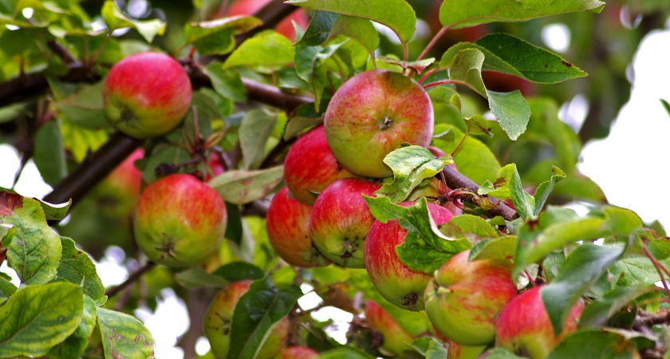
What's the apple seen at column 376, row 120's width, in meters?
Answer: 0.074 m
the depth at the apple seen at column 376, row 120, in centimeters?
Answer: 65.1 cm
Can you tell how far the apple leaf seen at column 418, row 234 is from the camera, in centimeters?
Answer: 56.8 cm
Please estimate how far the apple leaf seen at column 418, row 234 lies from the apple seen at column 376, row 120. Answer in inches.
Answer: 4.4 in
